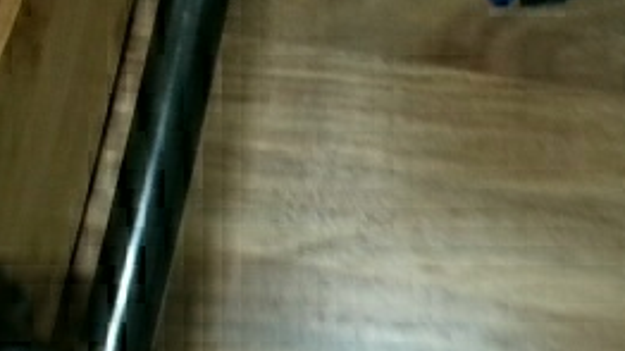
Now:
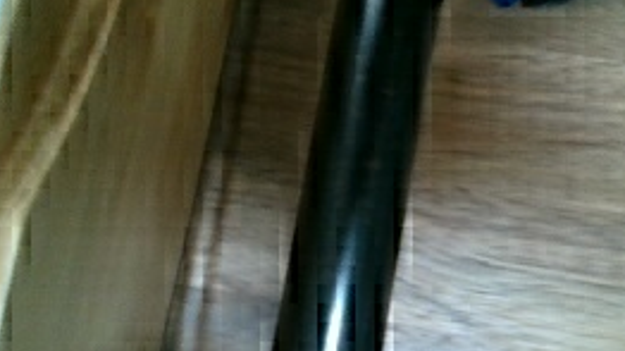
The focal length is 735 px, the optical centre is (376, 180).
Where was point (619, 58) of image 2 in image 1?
[272, 38]
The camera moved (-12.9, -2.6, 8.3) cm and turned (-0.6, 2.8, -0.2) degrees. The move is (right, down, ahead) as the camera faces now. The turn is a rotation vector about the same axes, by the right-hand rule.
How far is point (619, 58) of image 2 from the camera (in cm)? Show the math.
In image 1: (272, 38)
Lens distortion: small
With the camera's turn undone = (272, 38) rotated by (0.6, -2.8, 0.2) degrees = (235, 28)
Disparity in x = 235 − 619 = -384 px
Pixels from centre = 235 − 376 = -141 px
Depth = (focal length × move right − pixels from centre × move ahead) ÷ disparity = (735 × (-12.9) − (-141) × 8.3) ÷ (-384) = (-9481.5 − (-1170.3)) ÷ (-384) = -8311.2 ÷ (-384) = 21.6 cm
